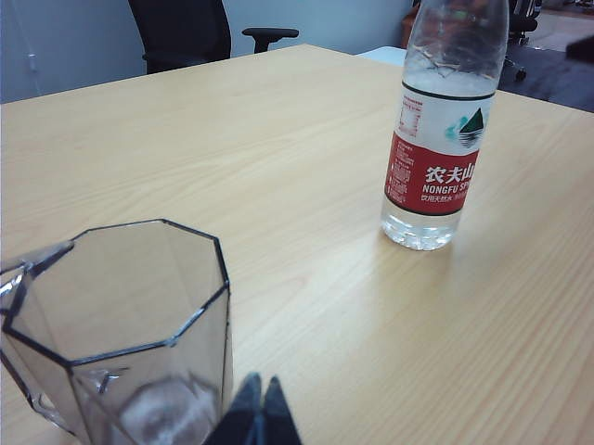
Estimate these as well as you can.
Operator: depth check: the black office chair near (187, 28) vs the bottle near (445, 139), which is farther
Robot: black office chair
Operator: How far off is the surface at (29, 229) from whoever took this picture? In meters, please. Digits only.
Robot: 0.362
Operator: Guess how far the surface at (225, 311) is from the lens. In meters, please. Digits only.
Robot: 0.168
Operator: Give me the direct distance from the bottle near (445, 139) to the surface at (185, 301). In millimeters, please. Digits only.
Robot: 200
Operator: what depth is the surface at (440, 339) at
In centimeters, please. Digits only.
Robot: 27.1
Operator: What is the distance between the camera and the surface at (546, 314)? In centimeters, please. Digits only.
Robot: 29.1
